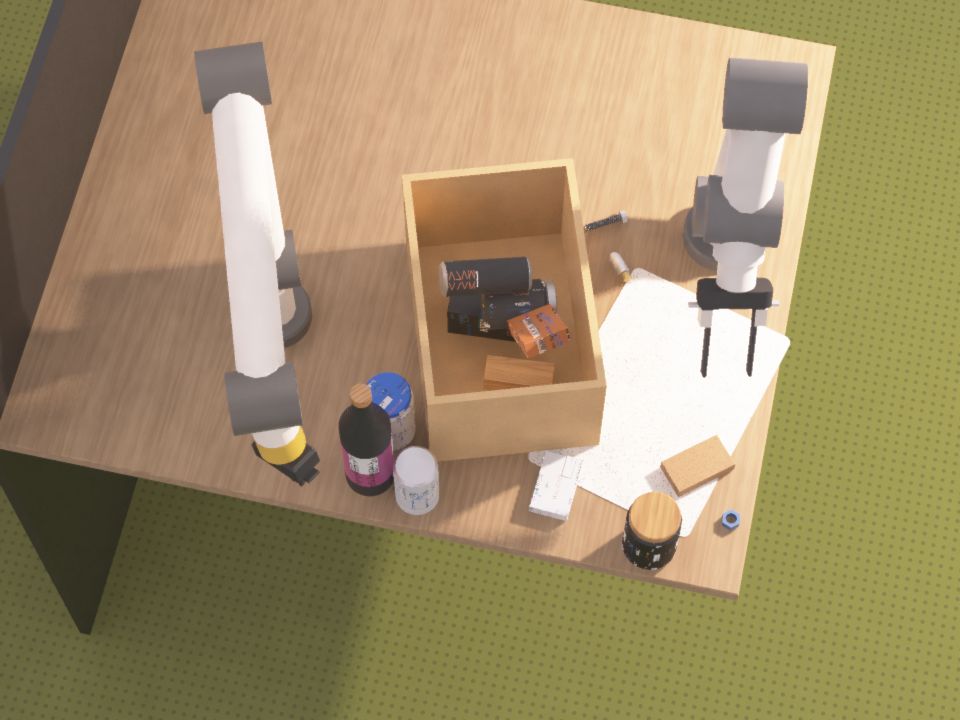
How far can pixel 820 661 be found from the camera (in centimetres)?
421.1

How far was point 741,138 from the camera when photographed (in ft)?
9.613

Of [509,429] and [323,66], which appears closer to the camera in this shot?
[509,429]

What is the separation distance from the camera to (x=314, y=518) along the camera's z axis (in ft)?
14.213

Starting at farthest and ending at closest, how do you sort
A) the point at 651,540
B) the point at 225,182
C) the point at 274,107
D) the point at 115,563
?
the point at 115,563 → the point at 274,107 → the point at 651,540 → the point at 225,182

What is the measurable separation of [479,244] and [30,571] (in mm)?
1308

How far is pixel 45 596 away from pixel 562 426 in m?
1.416

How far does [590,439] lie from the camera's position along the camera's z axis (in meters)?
3.350

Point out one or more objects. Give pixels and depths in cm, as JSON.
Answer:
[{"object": "can", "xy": [485, 276], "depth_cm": 326.9}, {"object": "block", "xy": [516, 373], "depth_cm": 338.1}]

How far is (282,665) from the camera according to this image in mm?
4207

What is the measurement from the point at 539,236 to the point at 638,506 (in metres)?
0.540

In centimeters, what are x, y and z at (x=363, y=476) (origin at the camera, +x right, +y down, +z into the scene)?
(-17.3, 17.3, 326.7)

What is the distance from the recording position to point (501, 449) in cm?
334.6

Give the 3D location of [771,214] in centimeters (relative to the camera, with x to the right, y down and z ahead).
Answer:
(39.9, -19.9, 301.5)

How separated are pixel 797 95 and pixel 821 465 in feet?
5.372

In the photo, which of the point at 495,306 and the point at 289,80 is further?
the point at 289,80

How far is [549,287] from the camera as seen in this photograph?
3.330 metres

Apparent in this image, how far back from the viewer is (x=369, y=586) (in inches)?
168.25
